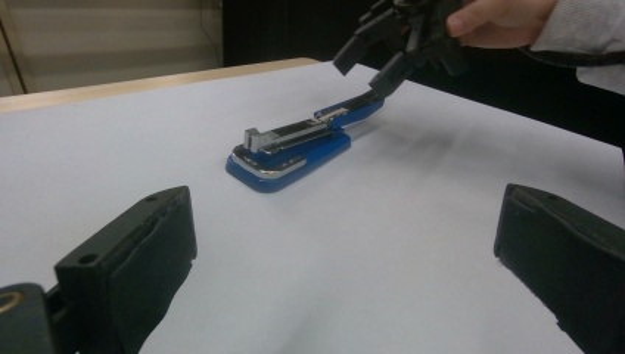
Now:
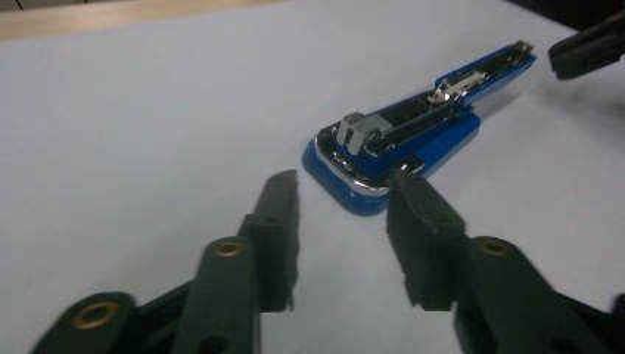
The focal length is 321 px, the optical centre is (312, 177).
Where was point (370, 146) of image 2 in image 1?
[266, 148]
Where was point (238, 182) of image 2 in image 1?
[180, 182]
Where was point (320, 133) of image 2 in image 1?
[235, 148]
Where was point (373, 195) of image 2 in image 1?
[273, 177]
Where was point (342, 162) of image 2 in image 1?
[249, 160]
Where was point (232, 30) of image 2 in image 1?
[172, 99]
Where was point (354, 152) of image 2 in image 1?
[254, 151]
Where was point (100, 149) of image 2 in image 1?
[78, 171]
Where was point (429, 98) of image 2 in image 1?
[308, 122]
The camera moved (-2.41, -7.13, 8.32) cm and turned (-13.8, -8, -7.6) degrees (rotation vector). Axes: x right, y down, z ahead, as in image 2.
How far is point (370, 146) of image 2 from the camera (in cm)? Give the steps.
Same point in image 1: (266, 148)
Lens distortion: small
With the camera's turn undone = (266, 148) rotated by (13.8, 8, 7.6) degrees = (320, 64)
Shift in y = 64 - 146 = -82 px
Pixels from centre = 64 - 177 = -113 px
Depth = (focal length * move down - pixels from centre * move ahead) / shift = (321 * (-7.13) - (-113) * 8.32) / (-82) = (-2288.73 - (-940.16)) / (-82) = -1348.57 / (-82) = 16.4 cm
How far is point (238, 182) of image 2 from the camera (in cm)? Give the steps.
Same point in image 1: (180, 182)
Lens distortion: small
With the camera's turn undone = (180, 182) rotated by (13.8, 8, 7.6) degrees = (232, 91)
Shift in y = 91 - 182 = -91 px
Pixels from centre = 91 - 177 = -86 px
Depth = (focal length * move down - pixels from centre * move ahead) / shift = (321 * (-7.13) - (-86) * 8.32) / (-91) = (-2288.73 - (-715.52)) / (-91) = -1573.21 / (-91) = 17.3 cm
